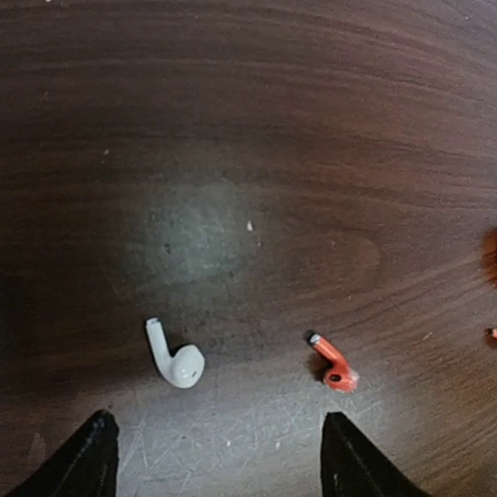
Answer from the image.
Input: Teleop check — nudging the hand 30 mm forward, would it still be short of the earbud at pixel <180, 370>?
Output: Yes.
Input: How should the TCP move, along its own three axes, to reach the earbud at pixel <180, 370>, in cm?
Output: It's 1.6 cm left, 2.7 cm down and 5.2 cm forward.
